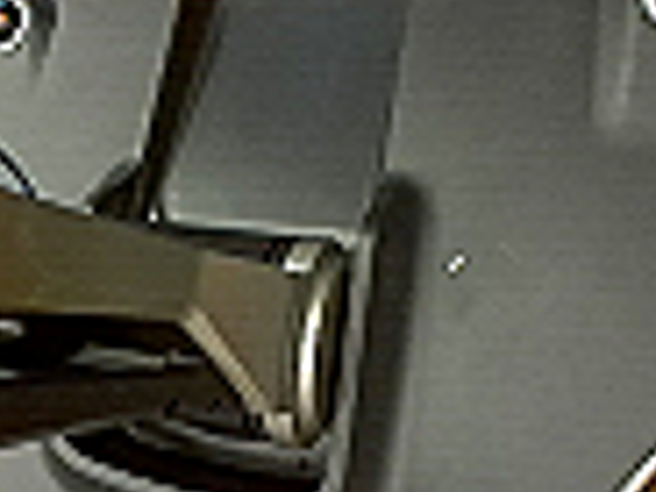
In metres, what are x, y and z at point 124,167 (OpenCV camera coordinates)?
(-0.160, -0.062, 0.497)

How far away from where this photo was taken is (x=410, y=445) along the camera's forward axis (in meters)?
0.375

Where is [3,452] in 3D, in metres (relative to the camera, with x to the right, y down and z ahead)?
(-0.253, 0.162, 0.481)

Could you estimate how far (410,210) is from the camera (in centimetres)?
41.2

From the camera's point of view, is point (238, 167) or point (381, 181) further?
point (238, 167)

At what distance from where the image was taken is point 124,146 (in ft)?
1.655

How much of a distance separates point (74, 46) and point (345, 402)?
0.387 meters

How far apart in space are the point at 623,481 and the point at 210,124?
0.373 meters

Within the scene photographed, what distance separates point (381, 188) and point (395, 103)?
0.203 ft

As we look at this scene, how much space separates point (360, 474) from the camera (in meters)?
0.374

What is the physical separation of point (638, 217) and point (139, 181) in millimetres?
346

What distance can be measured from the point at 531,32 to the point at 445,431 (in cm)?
25.8

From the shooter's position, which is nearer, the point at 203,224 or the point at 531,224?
the point at 531,224

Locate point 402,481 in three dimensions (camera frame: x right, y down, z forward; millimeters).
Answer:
(42, 135, 371)

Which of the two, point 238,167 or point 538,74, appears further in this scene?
point 238,167

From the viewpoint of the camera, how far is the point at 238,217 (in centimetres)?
48.0

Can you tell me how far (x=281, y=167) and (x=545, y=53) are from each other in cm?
19.3

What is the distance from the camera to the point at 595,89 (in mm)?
412

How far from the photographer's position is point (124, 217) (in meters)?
0.487

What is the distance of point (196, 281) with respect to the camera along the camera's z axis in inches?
11.00

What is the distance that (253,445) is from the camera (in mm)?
419
